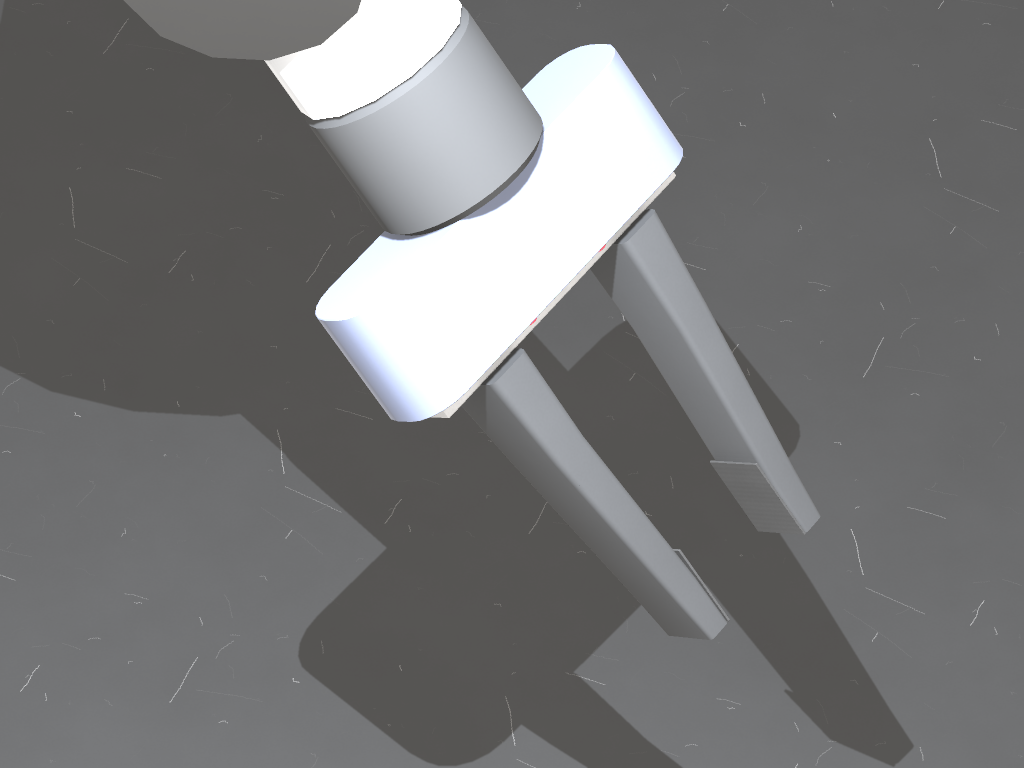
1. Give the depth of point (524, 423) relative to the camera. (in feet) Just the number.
4.8
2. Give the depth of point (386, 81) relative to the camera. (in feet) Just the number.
4.6
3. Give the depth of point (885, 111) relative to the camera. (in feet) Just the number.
6.4
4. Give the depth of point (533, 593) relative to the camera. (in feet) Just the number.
5.8
